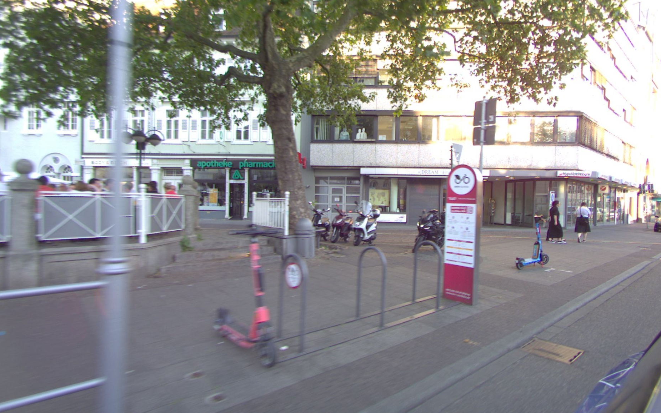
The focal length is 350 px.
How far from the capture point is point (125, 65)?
6.77 feet

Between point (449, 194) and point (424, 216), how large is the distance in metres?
4.64

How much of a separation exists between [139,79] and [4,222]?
4640 mm

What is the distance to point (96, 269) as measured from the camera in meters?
5.62

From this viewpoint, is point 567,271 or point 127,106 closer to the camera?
point 127,106

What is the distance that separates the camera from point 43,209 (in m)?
5.24

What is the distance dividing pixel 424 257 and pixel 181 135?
1941 cm

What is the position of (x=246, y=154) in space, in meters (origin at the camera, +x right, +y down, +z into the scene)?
(-5.36, -3.23, 22.65)

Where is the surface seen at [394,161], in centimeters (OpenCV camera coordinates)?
(390, -266, 2175)

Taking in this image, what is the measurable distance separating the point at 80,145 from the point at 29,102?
1808 centimetres

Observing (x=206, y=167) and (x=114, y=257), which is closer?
(x=114, y=257)

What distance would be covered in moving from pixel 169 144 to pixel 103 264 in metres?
19.6

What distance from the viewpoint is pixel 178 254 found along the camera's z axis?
22.7ft

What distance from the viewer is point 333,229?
1249 cm

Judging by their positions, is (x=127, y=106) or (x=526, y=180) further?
(x=526, y=180)

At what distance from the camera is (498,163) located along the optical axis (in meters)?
21.3

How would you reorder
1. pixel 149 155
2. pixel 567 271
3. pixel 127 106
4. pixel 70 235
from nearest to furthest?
pixel 127 106
pixel 70 235
pixel 567 271
pixel 149 155

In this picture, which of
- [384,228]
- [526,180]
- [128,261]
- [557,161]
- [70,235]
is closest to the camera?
[70,235]

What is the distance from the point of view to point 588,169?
20259 millimetres

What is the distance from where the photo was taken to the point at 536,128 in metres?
21.1

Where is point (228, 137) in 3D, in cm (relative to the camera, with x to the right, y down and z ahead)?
(-663, -433, 2290)

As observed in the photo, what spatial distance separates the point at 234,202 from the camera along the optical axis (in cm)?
2665

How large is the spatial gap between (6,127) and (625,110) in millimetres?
45566
